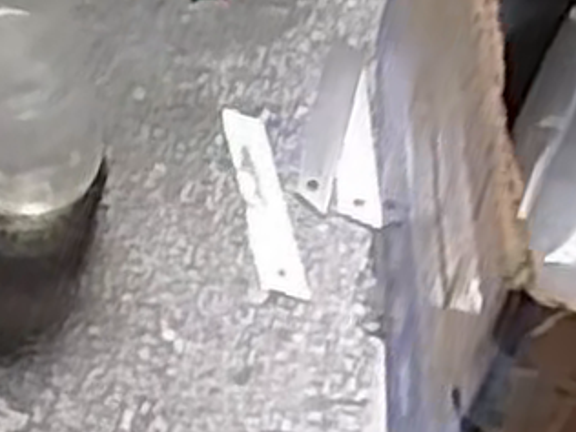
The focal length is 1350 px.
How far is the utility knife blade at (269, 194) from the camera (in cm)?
63.5
